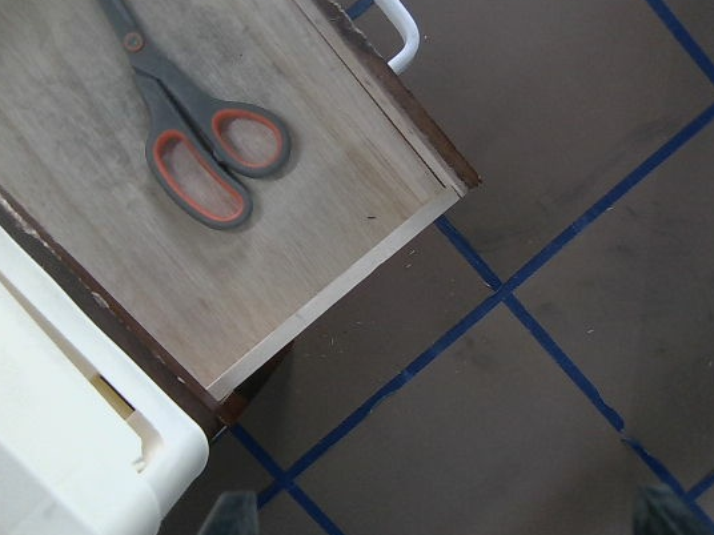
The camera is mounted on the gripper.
the blade at (117, 12) vert. offset from the gripper's centerline, wrist cam ... Up 19.1 cm
sideways alignment to the blade at (117, 12) ... Left 17.6 cm
TCP to the blade at (117, 12) along tool axis ... 22.6 cm
